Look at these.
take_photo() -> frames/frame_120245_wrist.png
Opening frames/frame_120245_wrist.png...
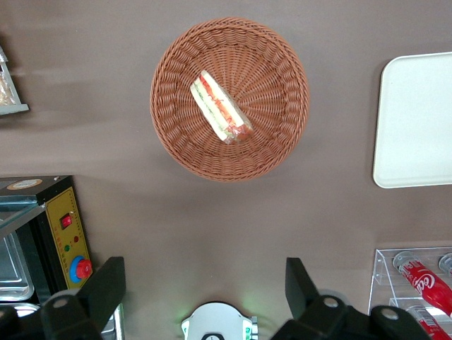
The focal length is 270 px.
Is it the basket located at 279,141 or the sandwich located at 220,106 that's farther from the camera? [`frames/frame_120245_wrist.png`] My answer is the basket.
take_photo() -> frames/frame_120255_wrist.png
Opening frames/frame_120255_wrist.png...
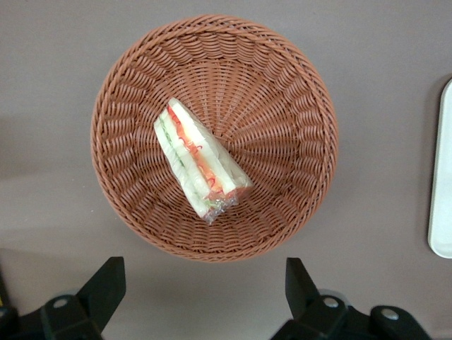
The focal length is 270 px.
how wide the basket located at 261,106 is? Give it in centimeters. 28.6 centimetres wide.
